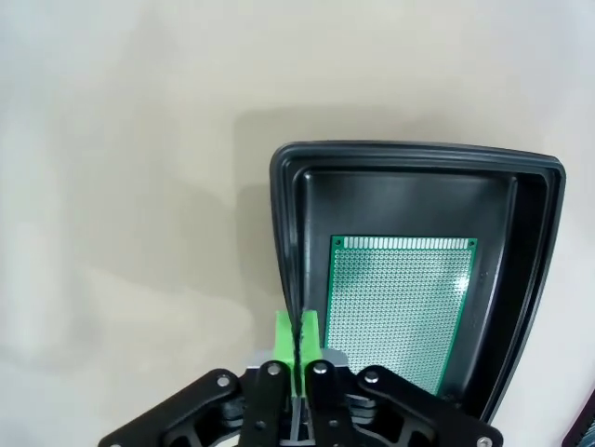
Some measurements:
[INFO] the spot at column 501, row 250 z-depth (inches): 6.5
[INFO] the spot at column 84, row 358 z-depth (inches): 7.3
[INFO] the spot at column 21, row 116 z-depth (inches): 5.5
[INFO] the spot at column 122, row 260 z-depth (inches): 6.5
[INFO] the spot at column 73, row 259 z-depth (inches): 6.5
